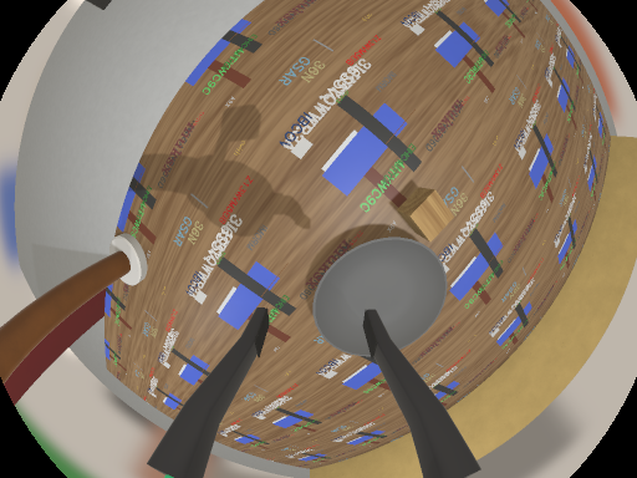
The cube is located 16.9 centimetres from the end effector's fingertips.
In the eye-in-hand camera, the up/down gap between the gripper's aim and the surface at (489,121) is 19.5 centimetres up.
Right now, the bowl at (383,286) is 18.3 centimetres from the gripper tips.
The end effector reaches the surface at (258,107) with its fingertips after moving 7.3 centimetres to the left, 17.6 centimetres up and 14.9 centimetres forward.
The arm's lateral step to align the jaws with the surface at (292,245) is 3.1 centimetres to the left.
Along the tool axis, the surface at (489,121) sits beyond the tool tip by 15.3 centimetres.
